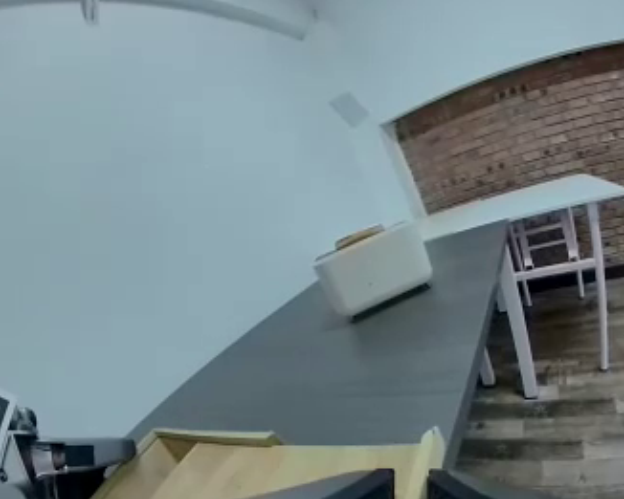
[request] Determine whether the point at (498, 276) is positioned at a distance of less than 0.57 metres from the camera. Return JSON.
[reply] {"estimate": true}
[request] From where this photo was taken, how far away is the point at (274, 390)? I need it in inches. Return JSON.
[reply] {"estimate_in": 16.5}
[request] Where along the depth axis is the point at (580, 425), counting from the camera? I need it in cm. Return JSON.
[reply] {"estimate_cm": 55.2}
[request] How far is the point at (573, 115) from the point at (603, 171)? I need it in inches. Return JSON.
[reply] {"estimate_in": 14.4}
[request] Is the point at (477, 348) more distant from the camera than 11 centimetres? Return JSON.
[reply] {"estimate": true}
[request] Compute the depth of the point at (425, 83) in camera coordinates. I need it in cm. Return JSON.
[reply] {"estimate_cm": 158.6}
